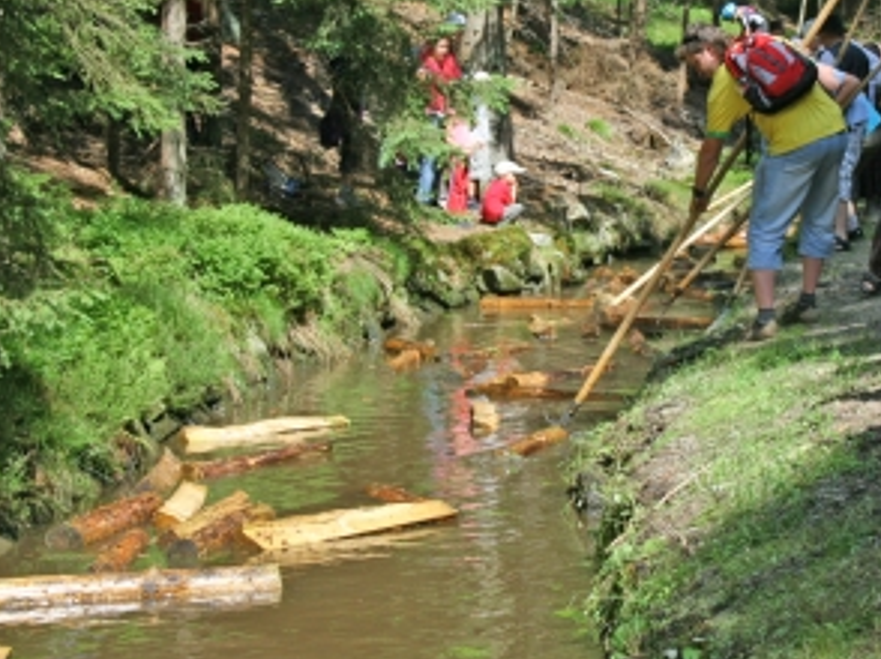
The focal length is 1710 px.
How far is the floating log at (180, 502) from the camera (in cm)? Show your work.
Opposite edges: (202, 484), (161, 528)
Real size ~ 33.5 cm
Size in pixels = sqrt((202 - 161)**2 + (528 - 484)**2) = 60 px
Depth = focal length * real size / size in pixels = 1710 * 33.5 / 60 = 954.8 cm
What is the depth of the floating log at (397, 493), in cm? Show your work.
Opposite edges: (366, 493), (422, 499)
Real size ~ 31.9 cm
Size in pixels = sqrt((422 - 366)**2 + (499 - 493)**2) = 56 px
Depth = focal length * real size / size in pixels = 1710 * 31.9 / 56 = 974.1 cm
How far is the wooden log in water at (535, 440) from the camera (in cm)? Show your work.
Opposite edges: (512, 452), (566, 428)
Real size ~ 38.4 cm
Size in pixels = sqrt((566 - 512)**2 + (452 - 428)**2) = 59 px
Depth = focal length * real size / size in pixels = 1710 * 38.4 / 59 = 1112.9 cm
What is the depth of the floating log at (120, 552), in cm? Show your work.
Opposite edges: (93, 572), (146, 530)
Real size ~ 34.9 cm
Size in pixels = sqrt((146 - 93)**2 + (572 - 530)**2) = 68 px
Depth = focal length * real size / size in pixels = 1710 * 34.9 / 68 = 877.6 cm
